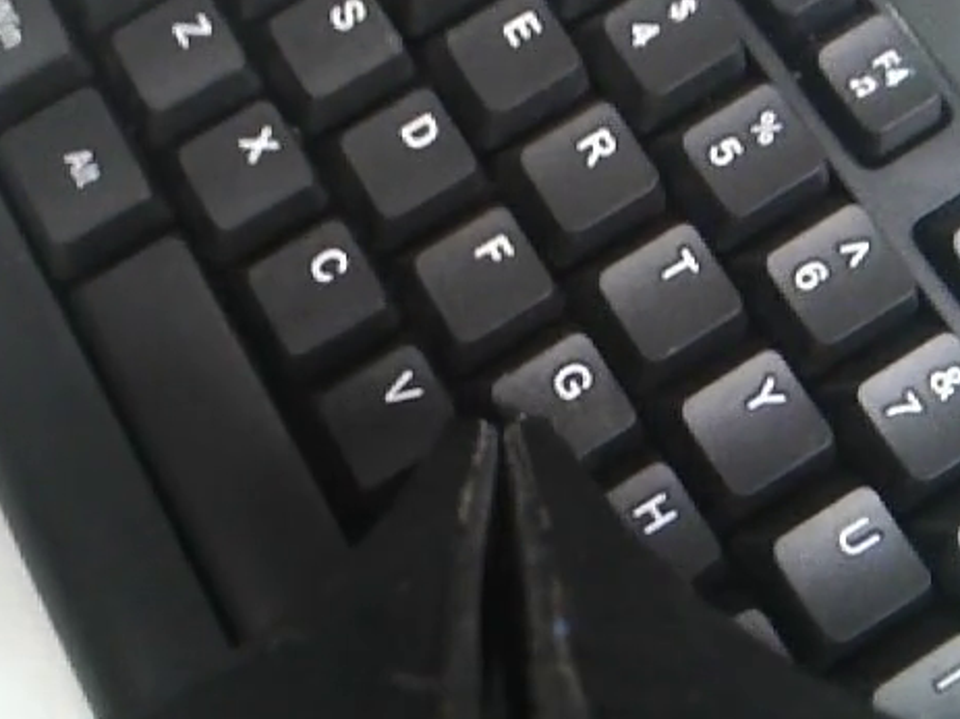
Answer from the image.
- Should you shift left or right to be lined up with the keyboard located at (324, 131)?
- The answer is left.
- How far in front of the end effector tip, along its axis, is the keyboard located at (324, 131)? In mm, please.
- About 33mm.
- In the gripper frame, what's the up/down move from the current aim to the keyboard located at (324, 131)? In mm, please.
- Looks like 42mm up.
